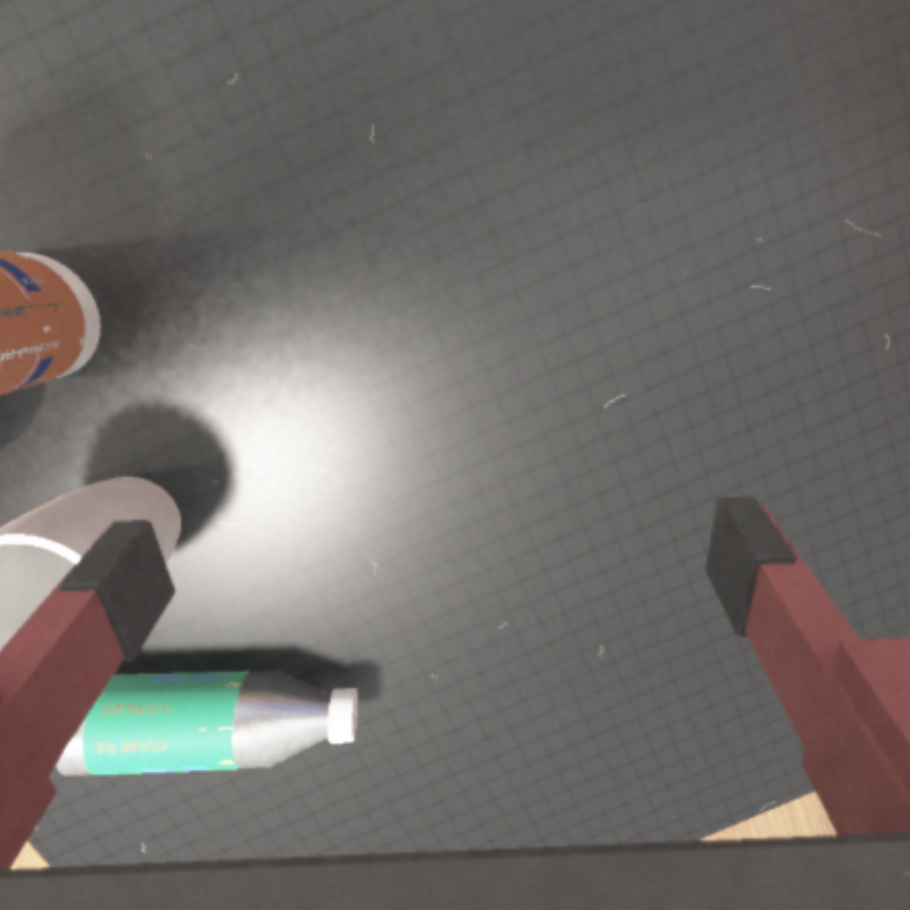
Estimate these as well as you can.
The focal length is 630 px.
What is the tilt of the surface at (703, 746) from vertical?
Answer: 90 degrees
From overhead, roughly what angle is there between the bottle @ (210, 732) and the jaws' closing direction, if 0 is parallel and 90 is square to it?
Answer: 4 degrees
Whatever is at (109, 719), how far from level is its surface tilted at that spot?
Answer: 43 degrees
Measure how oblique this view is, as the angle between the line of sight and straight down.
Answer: 17 degrees
